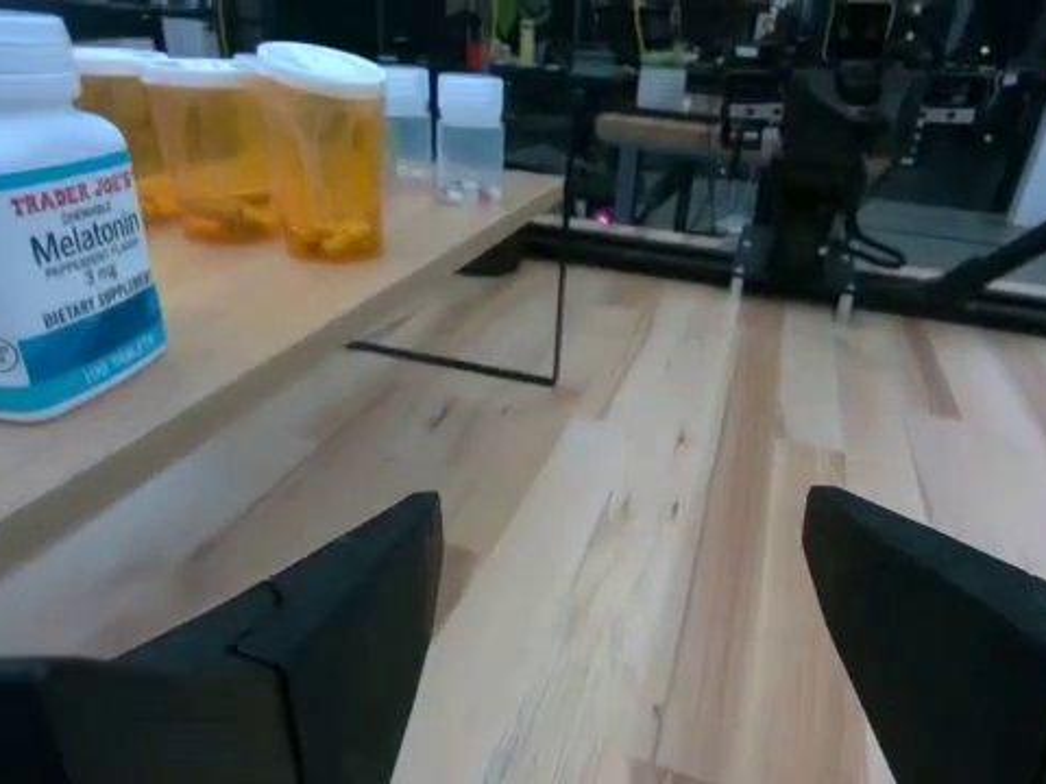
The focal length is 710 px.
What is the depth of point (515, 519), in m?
0.37
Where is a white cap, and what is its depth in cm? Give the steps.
Position in the image: (325, 72)
Endpoints: (258, 58), (384, 83)
Apparent span = sqrt((384 - 258)**2 + (83 - 58)**2) = 128 px
True span ~ 4.3 cm
Depth = focal length * true span / apparent span = 710 * 4.3 / 128 = 23.9 cm
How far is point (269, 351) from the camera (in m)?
0.20
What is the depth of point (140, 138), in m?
0.28
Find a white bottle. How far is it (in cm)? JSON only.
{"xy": [7, 260], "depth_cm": 14.5}
